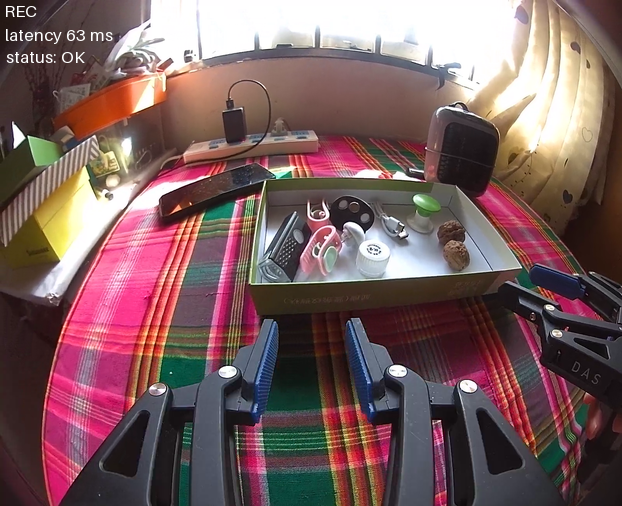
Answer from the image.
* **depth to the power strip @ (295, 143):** 386 millimetres.
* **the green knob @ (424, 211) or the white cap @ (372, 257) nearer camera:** The white cap.
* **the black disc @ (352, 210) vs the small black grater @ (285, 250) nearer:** The small black grater.
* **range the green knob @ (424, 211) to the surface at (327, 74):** 419 millimetres.
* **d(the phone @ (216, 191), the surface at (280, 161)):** 138 millimetres.
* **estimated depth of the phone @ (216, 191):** 278 millimetres.
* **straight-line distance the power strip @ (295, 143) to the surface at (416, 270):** 310 millimetres.
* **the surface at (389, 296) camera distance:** 162 millimetres.
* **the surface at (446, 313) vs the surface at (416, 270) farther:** The surface at (416, 270).
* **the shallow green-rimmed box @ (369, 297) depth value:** 161 millimetres.
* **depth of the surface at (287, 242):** 185 millimetres.
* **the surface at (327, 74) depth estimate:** 408 millimetres.
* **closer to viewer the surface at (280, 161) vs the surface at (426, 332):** The surface at (426, 332).
